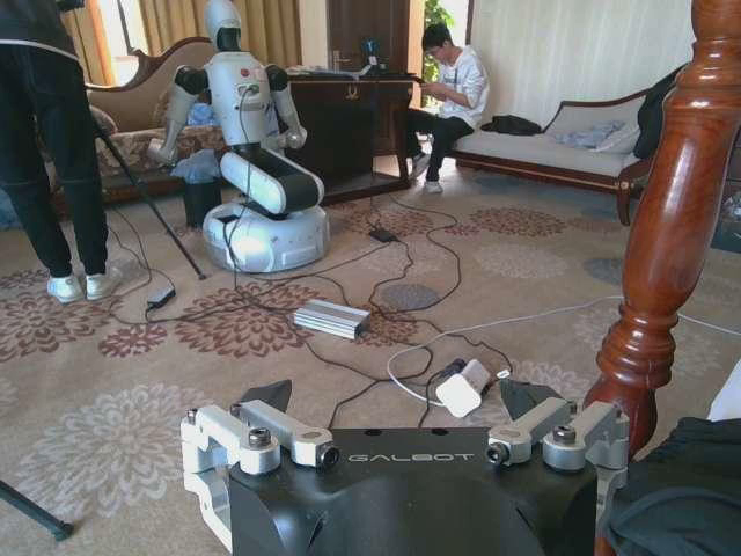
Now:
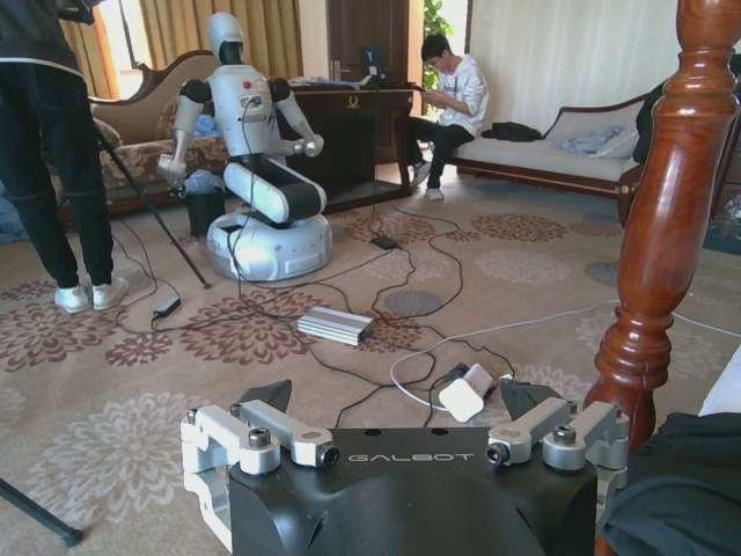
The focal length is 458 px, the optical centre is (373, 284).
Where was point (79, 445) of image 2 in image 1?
[70, 437]
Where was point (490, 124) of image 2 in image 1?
[490, 117]
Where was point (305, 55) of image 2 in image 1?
[304, 43]
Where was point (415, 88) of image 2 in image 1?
[414, 79]
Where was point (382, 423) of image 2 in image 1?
[379, 418]
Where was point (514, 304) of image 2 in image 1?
[512, 299]
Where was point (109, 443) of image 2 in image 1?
[101, 435]
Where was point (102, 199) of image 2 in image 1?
[97, 188]
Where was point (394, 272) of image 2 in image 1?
[391, 265]
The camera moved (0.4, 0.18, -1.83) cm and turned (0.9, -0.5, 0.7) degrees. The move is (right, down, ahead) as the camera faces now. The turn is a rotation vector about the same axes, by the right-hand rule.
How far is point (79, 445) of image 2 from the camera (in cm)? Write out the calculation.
Match in image 1: (70, 437)
Lens distortion: small
With the camera's turn undone = (70, 437) rotated by (-0.9, 0.5, -0.7) degrees = (76, 448)
Parallax in x = 76 - 79 = -3 px, too small to triangulate
Depth ≈ 116.0 cm
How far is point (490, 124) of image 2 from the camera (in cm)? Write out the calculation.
Match in image 1: (490, 117)
Lens distortion: small
With the camera's turn undone = (490, 117) rotated by (-0.9, 0.5, -0.7) degrees = (492, 123)
Parallax in x = 492 - 490 = 2 px, too small to triangulate
Depth ≈ 411.4 cm
